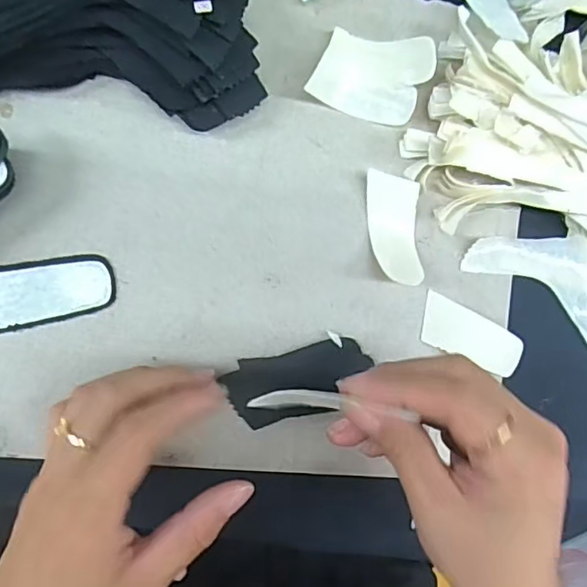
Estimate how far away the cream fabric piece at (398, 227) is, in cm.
30.9
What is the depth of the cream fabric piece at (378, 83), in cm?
30.3
